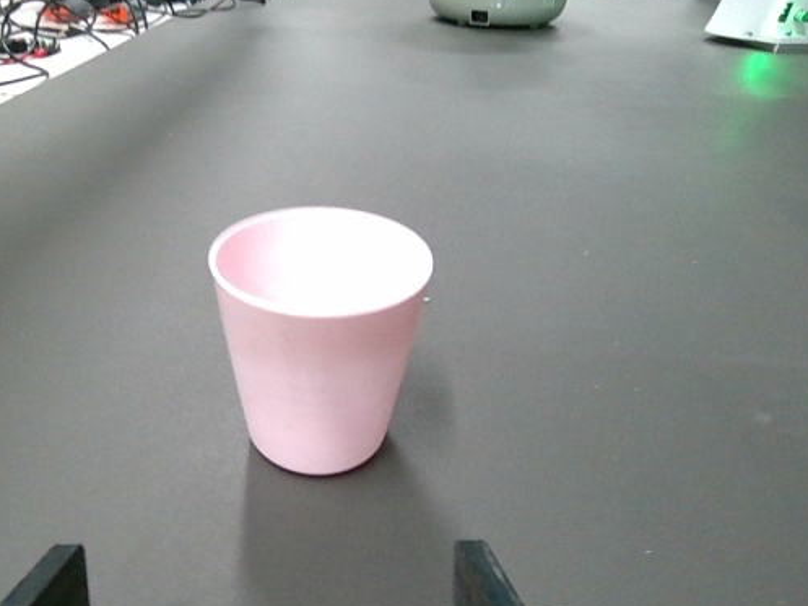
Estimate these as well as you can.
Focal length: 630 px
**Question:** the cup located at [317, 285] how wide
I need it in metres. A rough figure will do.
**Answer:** 0.07

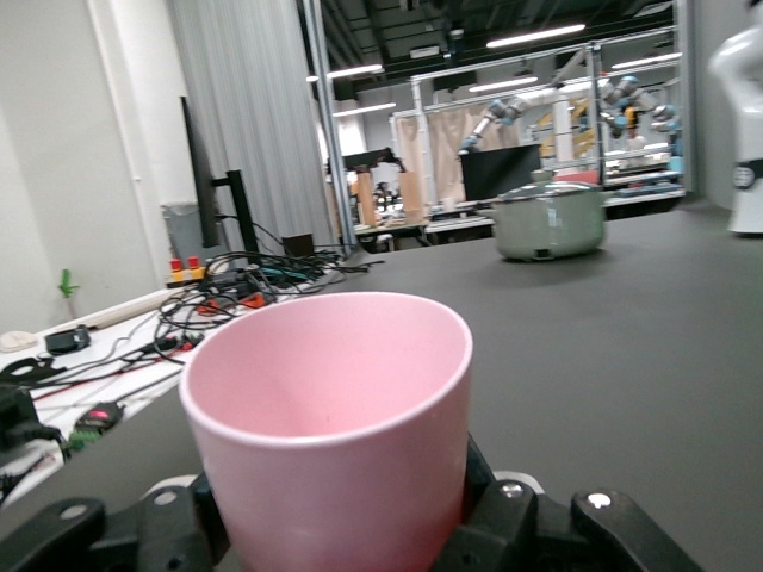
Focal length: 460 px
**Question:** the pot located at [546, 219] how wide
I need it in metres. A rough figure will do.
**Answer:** 0.23

